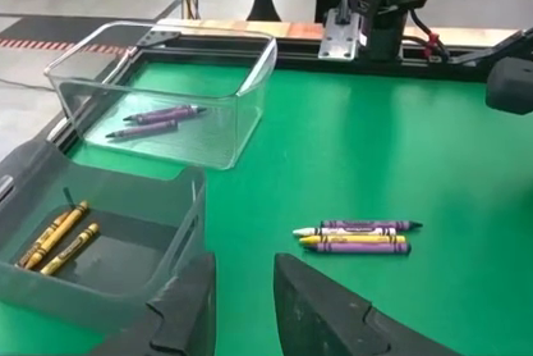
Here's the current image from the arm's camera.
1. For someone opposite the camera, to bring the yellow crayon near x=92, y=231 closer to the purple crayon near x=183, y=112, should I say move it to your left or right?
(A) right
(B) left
B
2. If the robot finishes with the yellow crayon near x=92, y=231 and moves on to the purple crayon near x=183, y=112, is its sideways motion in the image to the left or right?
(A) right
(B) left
A
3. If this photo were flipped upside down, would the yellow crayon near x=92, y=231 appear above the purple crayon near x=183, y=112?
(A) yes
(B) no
A
